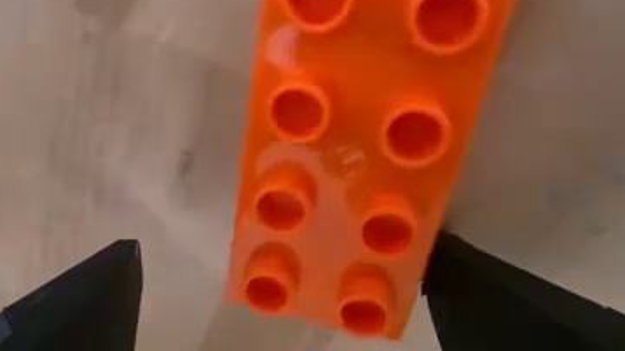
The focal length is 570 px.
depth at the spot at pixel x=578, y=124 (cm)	11.1
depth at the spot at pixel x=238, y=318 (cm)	14.1
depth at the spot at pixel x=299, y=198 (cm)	8.7
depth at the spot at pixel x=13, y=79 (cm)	11.4
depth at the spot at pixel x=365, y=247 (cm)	9.2
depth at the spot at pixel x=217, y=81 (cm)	11.2
